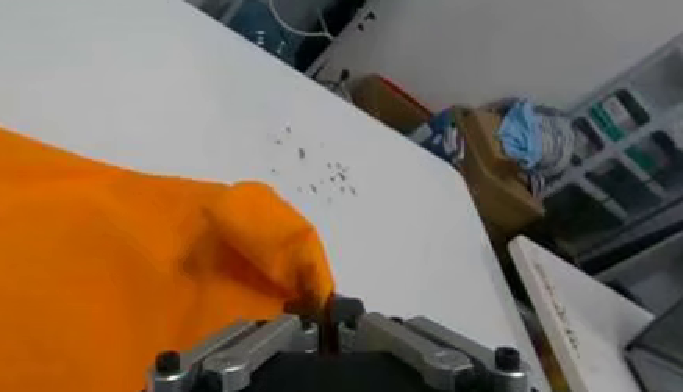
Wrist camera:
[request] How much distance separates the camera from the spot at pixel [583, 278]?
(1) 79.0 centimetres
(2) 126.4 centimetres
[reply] (1) 79.0 centimetres
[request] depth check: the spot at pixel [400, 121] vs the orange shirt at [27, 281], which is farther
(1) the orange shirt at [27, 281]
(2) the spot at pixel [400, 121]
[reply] (2) the spot at pixel [400, 121]
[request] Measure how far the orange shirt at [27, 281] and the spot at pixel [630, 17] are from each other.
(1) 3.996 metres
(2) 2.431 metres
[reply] (2) 2.431 metres
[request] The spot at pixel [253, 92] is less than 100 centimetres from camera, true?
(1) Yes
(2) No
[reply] (1) Yes
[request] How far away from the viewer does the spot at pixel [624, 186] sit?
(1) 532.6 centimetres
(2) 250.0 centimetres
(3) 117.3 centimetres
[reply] (2) 250.0 centimetres
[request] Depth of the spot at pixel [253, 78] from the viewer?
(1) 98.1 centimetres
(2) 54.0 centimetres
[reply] (2) 54.0 centimetres
